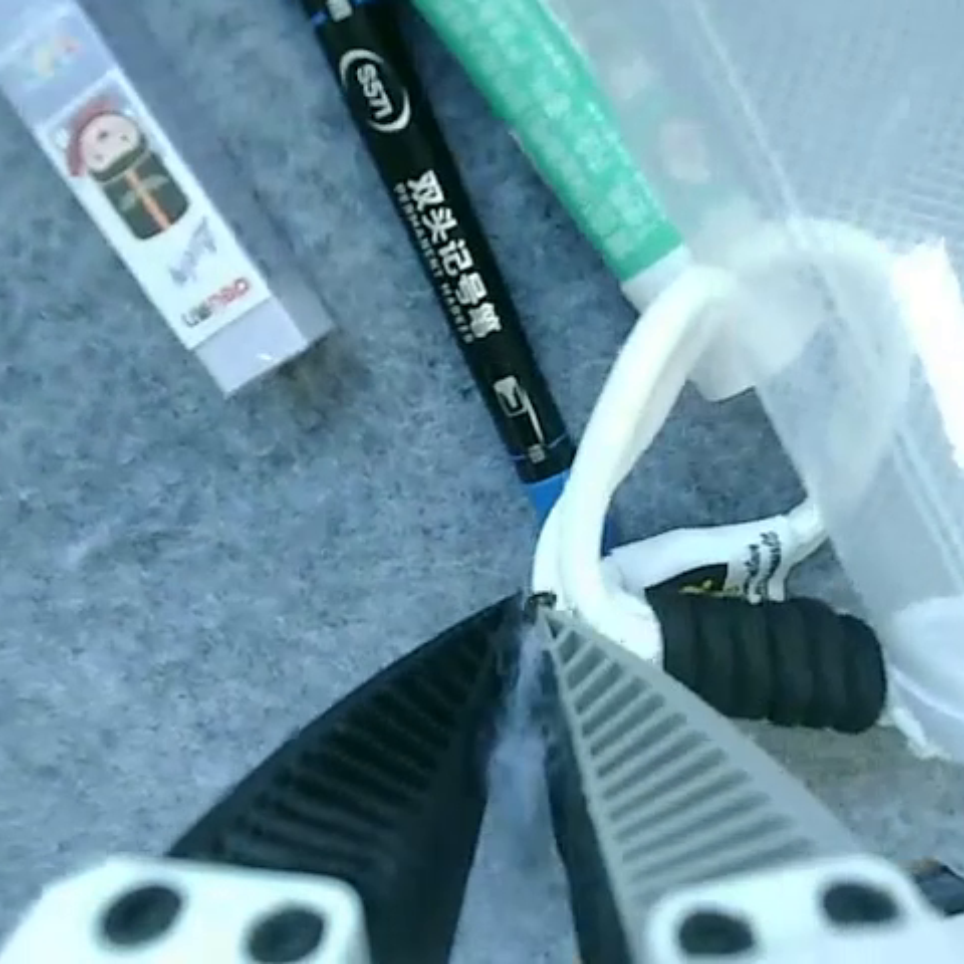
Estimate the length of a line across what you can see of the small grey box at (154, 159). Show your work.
Real span ≈ 2.1 cm
Edge pixels: (84, 209), (207, 122)
Span in the image = sqrt((207 - 84)^2 + (209 - 122)^2) = 151 px
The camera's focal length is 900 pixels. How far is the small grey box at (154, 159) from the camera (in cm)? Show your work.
Distance = focal length * real span / span in the image = 900 * 2.1 / 151 = 12.5 cm
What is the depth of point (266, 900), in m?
0.075
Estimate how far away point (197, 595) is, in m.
0.162
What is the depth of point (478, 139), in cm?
13.3
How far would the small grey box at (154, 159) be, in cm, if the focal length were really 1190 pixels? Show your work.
Distance = focal length * real span / span in the image = 1190 * 2.1 / 151 = 16.5 cm
